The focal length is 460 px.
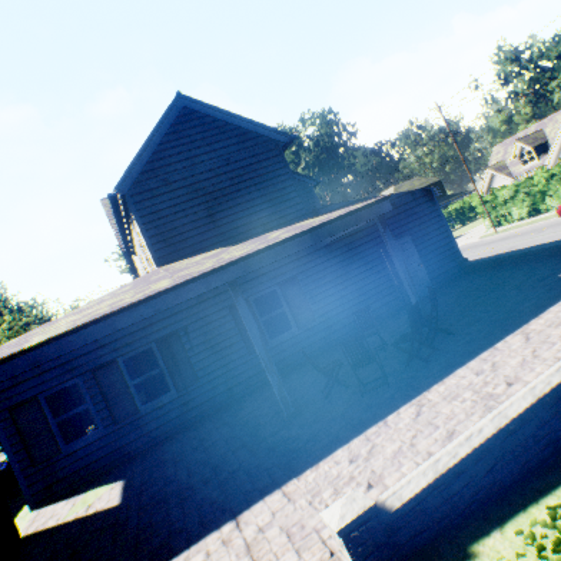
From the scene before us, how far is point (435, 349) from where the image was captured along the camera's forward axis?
939 centimetres

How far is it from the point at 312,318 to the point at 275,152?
5734mm

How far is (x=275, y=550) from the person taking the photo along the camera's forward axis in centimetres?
548

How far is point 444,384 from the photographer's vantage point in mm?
7577

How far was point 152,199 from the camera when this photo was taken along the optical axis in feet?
46.7

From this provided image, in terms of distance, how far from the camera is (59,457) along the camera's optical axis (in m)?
13.0

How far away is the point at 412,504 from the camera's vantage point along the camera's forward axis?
4.63 m

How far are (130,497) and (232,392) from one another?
469cm

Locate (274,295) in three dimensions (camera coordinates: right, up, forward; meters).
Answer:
(-0.15, -0.45, 15.24)

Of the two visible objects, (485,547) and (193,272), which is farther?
(193,272)

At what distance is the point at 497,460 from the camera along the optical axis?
493 cm

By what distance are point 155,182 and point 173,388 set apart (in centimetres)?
614

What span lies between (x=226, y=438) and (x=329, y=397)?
2.53m

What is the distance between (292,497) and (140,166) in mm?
10489

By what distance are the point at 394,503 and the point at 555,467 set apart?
196 cm

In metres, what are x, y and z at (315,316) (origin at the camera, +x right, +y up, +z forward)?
(1.20, -1.16, 15.16)

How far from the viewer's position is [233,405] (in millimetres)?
13493

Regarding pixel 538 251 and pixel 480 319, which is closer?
pixel 480 319

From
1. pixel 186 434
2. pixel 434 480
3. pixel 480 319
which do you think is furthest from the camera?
pixel 186 434

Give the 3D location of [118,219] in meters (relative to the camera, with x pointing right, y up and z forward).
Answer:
(-5.38, 2.10, 15.98)

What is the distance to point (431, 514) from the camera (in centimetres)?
467

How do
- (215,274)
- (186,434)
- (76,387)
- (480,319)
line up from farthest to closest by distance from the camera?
(76,387)
(186,434)
(480,319)
(215,274)

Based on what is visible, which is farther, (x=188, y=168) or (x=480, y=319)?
(x=188, y=168)
